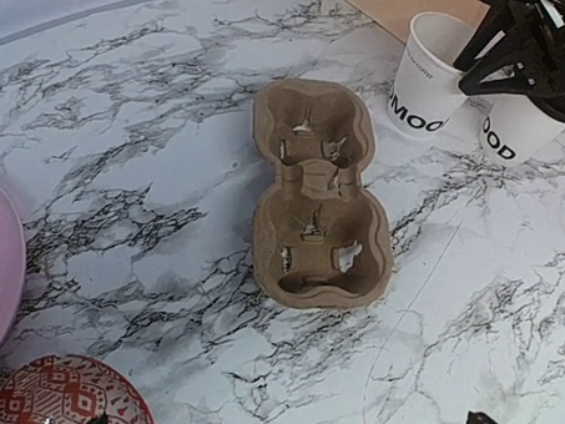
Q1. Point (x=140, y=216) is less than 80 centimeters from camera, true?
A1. yes

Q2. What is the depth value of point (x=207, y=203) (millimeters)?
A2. 357 millimeters

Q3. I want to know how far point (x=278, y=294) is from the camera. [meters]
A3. 0.283 meters

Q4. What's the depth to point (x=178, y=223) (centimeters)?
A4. 34.5 centimeters

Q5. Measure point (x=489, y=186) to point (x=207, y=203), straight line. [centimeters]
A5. 28.9 centimeters

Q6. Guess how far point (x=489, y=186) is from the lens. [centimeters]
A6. 41.0 centimeters

